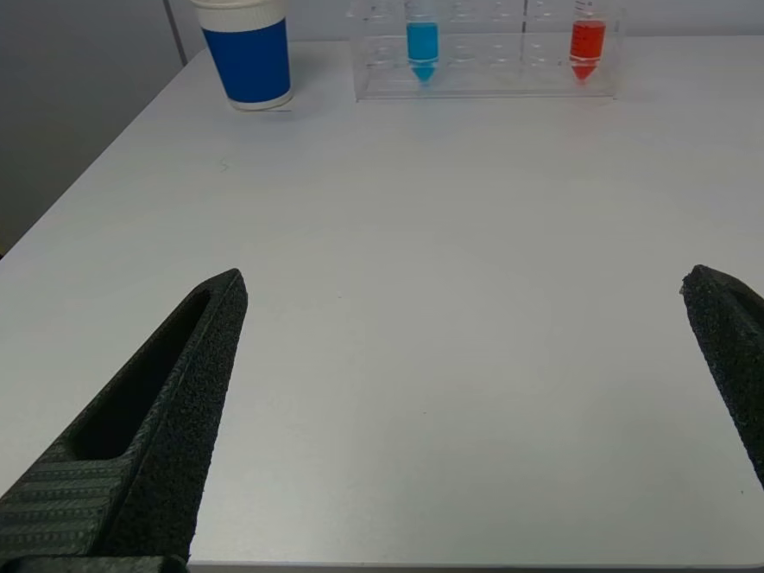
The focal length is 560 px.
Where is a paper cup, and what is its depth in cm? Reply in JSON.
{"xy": [243, 25], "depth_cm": 46.6}
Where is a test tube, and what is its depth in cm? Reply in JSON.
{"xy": [427, 42], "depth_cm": 50.7}
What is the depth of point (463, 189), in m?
0.410
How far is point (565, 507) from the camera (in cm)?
22.7
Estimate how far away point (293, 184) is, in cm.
42.0
